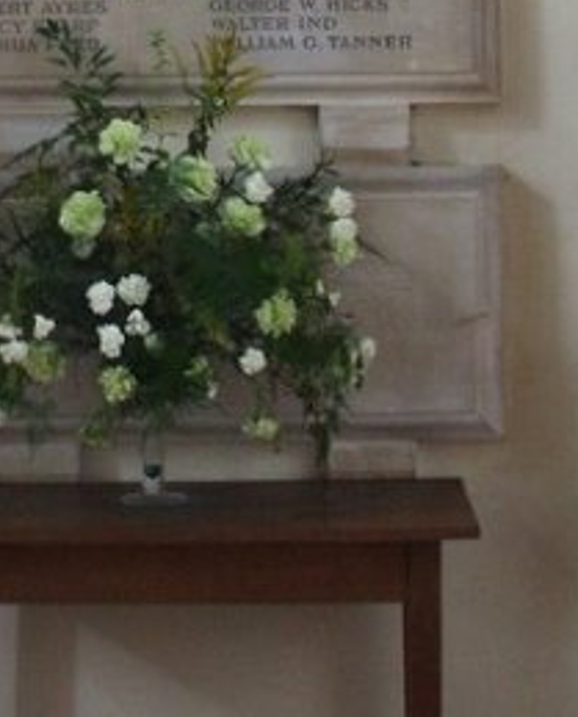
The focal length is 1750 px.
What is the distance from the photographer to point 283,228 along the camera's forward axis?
3056mm

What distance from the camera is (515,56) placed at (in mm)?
3328

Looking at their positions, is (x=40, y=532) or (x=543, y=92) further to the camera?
(x=543, y=92)

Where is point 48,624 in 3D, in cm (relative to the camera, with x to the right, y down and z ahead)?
(-46, 51, 335)

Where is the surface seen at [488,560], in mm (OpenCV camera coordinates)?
(374, 380, 3365)

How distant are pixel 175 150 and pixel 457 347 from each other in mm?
642

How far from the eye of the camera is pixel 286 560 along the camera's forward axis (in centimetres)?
286

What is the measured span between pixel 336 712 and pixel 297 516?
0.61m

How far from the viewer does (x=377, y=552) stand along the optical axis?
2857 millimetres

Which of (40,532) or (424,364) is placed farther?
(424,364)

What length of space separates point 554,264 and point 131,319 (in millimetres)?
924

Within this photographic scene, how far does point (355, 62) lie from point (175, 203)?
60 cm

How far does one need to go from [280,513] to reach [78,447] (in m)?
0.53

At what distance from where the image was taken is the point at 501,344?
10.9ft

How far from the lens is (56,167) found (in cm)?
311

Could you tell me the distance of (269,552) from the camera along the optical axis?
9.37ft

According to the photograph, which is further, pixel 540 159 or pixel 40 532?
pixel 540 159

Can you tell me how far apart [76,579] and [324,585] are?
1.33ft

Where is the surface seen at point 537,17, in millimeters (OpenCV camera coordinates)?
(473, -648, 3326)

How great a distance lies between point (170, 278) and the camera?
9.45 feet

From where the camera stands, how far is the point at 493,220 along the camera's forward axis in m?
3.28
